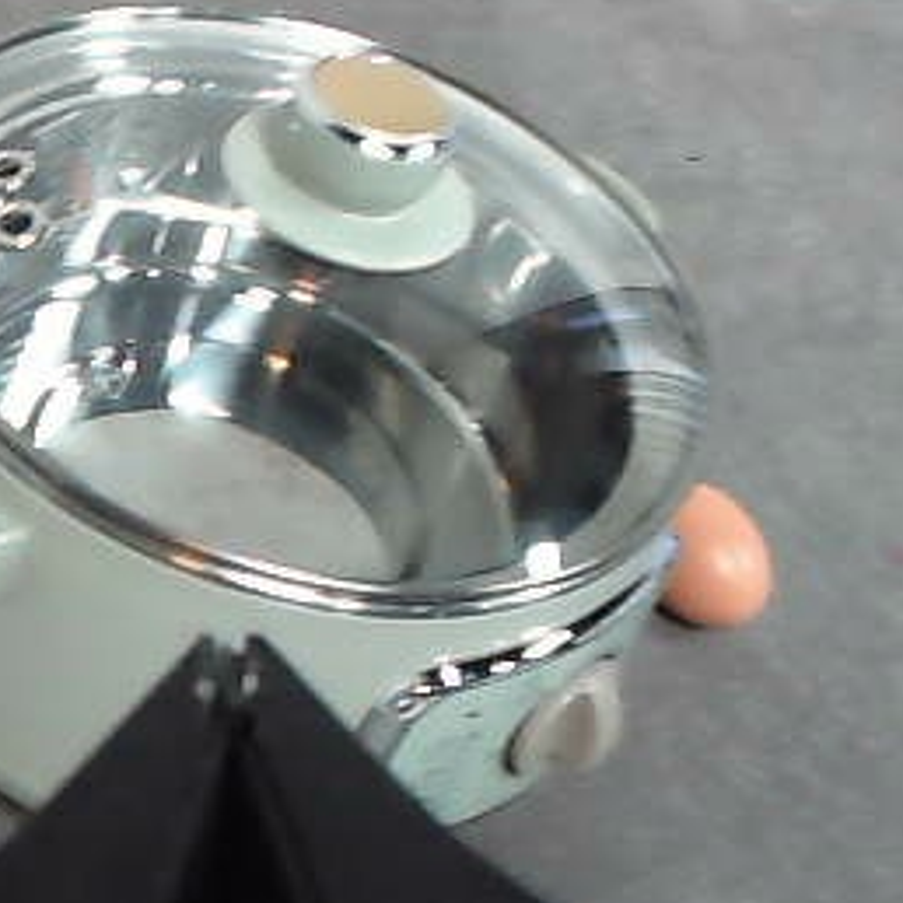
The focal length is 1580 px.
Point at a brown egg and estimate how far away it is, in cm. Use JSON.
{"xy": [719, 579], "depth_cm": 55.6}
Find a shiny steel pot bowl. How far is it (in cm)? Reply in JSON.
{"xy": [246, 334], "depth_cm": 55.5}
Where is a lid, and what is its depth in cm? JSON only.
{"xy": [337, 341], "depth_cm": 55.5}
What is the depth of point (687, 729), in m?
0.537
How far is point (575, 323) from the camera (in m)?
0.502
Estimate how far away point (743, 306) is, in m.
0.724
